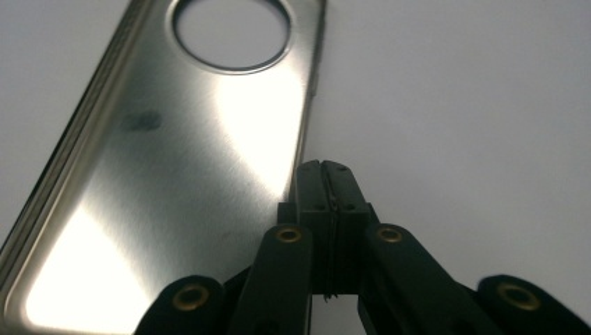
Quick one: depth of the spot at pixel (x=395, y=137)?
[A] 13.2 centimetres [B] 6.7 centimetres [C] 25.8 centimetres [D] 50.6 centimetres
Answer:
A
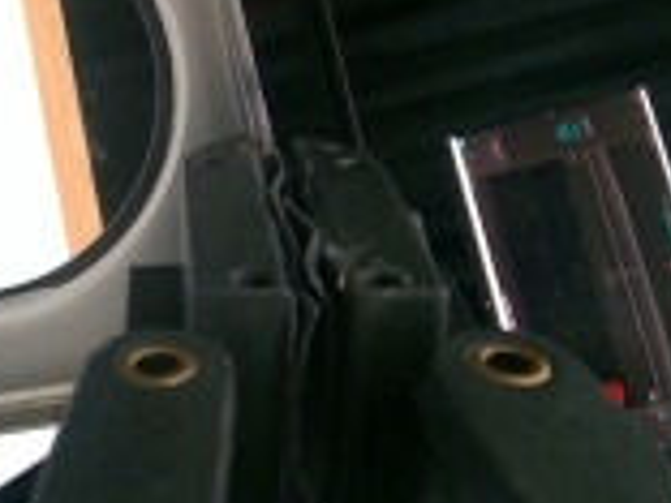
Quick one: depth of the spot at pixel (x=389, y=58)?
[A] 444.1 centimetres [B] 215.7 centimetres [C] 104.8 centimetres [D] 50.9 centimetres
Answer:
B
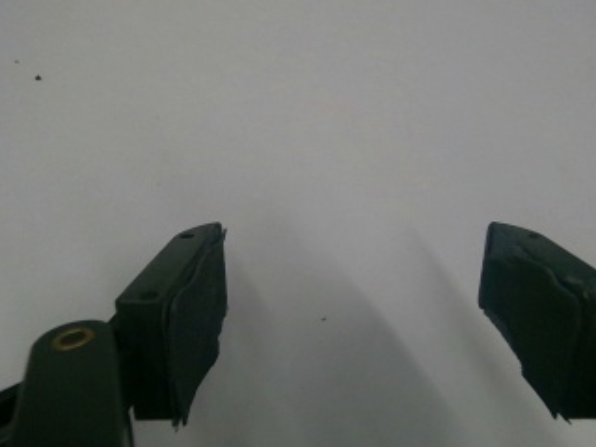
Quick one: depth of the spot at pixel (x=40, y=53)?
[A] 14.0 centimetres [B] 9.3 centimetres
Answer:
A
